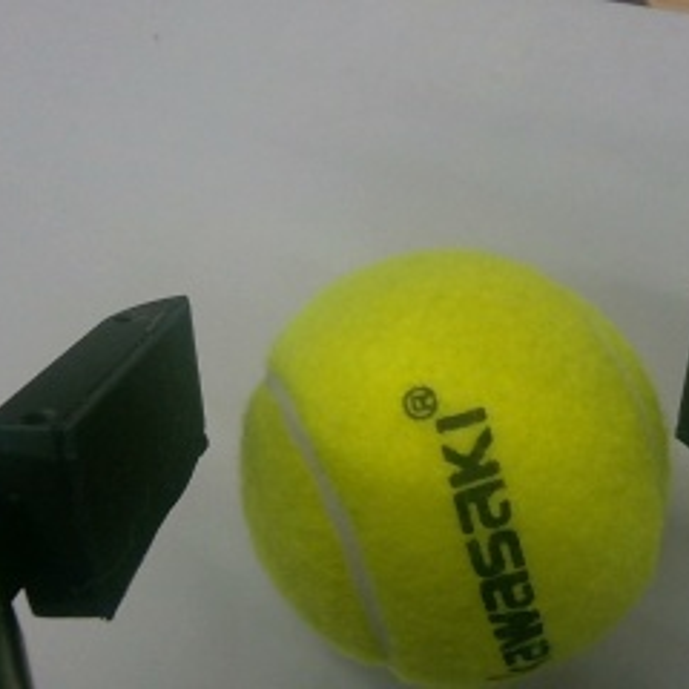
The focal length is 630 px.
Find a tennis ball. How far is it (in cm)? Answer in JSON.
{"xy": [455, 469], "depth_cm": 7.2}
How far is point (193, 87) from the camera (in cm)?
20.4
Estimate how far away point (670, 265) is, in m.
0.150
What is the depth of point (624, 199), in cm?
16.0
